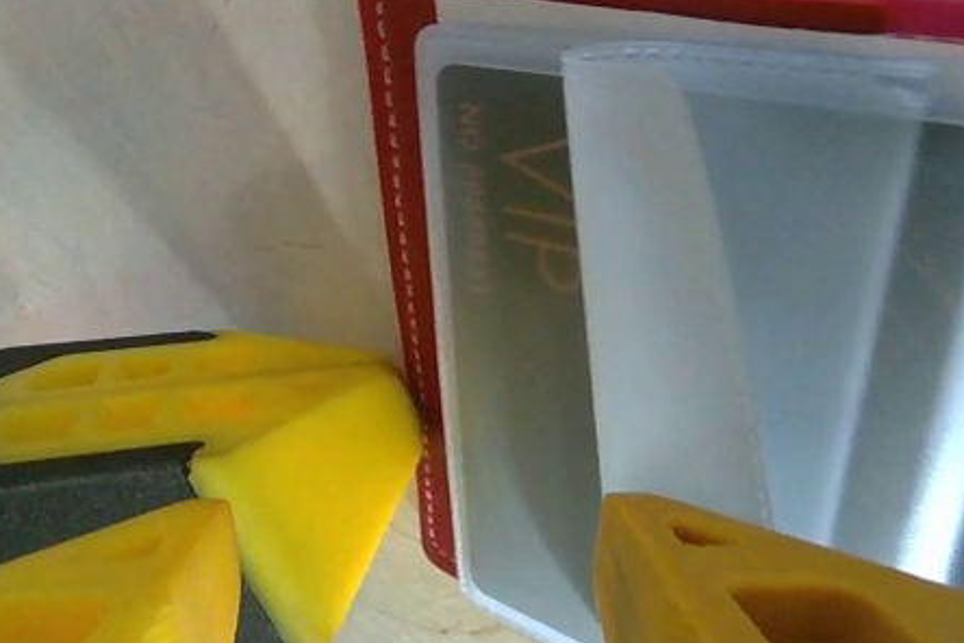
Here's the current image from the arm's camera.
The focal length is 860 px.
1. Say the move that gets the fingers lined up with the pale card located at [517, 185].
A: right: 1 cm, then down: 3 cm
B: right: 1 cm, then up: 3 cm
B: right: 1 cm, then up: 3 cm
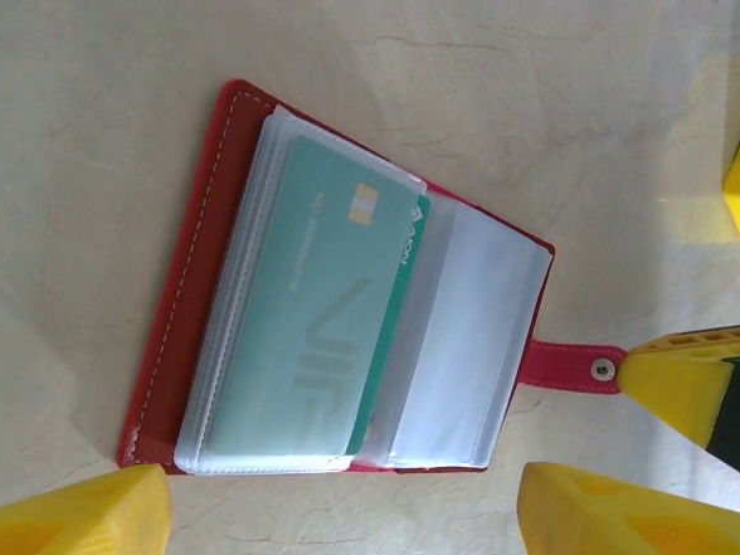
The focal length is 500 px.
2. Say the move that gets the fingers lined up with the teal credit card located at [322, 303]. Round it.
left: 1 cm, then up: 1 cm
